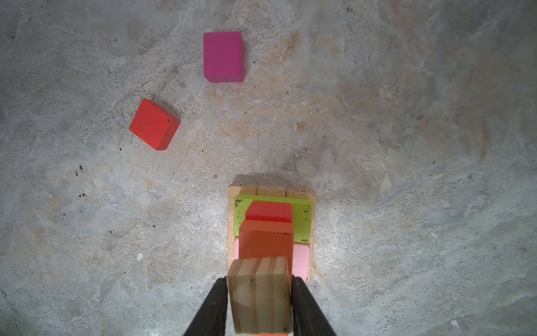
side shift to align with the red cube at (154, 125): Left: 88 millimetres.
the magenta cube at (223, 56) L/R of the jaws: Left.
EE-frame vertical error the magenta cube at (223, 56): Up: 103 millimetres.
forward gap from fingertips along the tool axis to the orange brick at (266, 238): 15 millimetres.
alignment offset from the gripper axis to the orange brick at (266, 238): Right: 5 millimetres; up: 17 millimetres.
claw tip to the wood block tower at (302, 221) distance: 63 millimetres.
Tool tip up/down in camera frame to the red cube at (154, 125): Up.
fingertips → the tan block at (259, 293): 7 millimetres.
